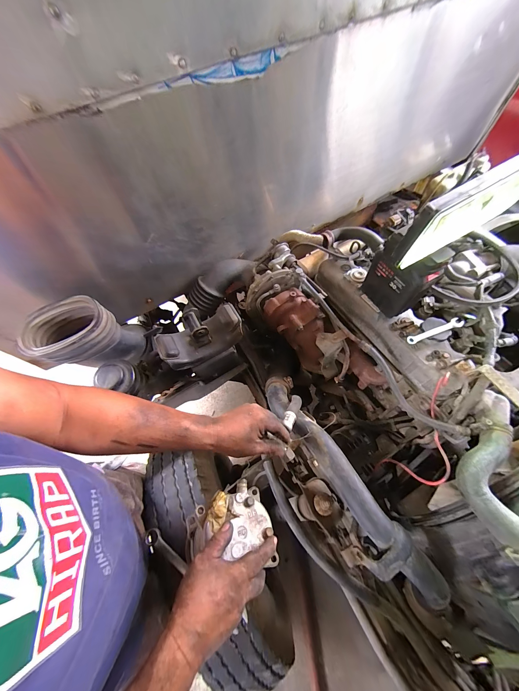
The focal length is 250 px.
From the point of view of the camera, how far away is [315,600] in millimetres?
1121

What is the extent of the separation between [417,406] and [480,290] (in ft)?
0.959

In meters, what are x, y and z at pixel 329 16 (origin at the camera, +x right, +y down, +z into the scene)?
(0.123, -0.581, 0.448)

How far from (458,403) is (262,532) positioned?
1.473ft

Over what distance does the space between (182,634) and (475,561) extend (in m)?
0.517

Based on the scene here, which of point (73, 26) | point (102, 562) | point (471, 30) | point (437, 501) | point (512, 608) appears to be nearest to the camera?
point (102, 562)

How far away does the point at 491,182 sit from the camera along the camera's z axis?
31.5 centimetres

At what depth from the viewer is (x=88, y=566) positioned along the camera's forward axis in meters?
0.276

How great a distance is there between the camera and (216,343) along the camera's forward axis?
621 mm

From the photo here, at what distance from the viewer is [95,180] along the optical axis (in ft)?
1.500

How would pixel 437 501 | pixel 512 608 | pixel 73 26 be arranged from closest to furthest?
pixel 73 26 < pixel 512 608 < pixel 437 501

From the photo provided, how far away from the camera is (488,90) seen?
0.801 metres

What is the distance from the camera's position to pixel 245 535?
1.354 feet

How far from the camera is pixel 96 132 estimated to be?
0.404 meters

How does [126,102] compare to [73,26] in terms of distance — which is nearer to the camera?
[73,26]

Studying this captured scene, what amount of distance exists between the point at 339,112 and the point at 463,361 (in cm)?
62.3

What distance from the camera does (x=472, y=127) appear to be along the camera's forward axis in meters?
0.915

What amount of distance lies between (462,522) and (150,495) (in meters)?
0.679

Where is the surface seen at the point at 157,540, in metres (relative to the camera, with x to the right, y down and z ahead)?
(-0.222, 0.422, 0.550)

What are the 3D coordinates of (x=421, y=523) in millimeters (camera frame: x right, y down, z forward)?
(342, 376, 535)

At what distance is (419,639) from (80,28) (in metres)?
1.231

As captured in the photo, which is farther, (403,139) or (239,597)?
(403,139)

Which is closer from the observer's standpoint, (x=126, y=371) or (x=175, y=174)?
(x=175, y=174)
